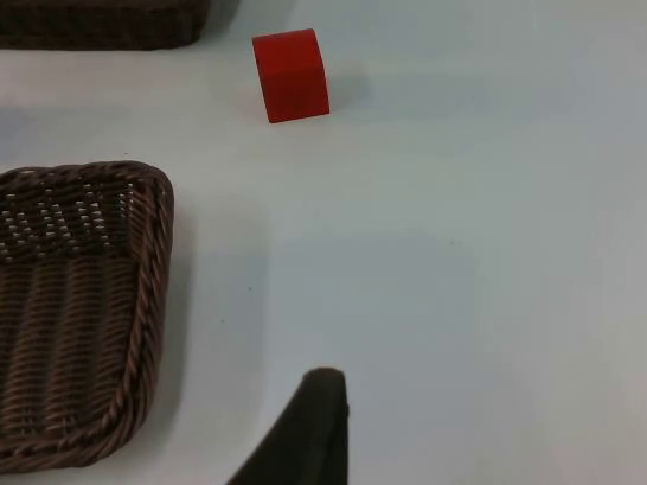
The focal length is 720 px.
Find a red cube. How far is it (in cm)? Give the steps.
Pixel: (288, 57)
Endpoints: (284, 33), (298, 117)
Apparent size = √((298 − 284)² + (117 − 33)²) = 85 px
Real size ≈ 6.4 cm
Distance = focal length × real size ÷ apparent size = 720 × 6.4 ÷ 85 = 54.2 cm
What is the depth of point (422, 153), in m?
0.540
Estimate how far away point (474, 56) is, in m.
0.611
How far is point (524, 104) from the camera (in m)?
0.569
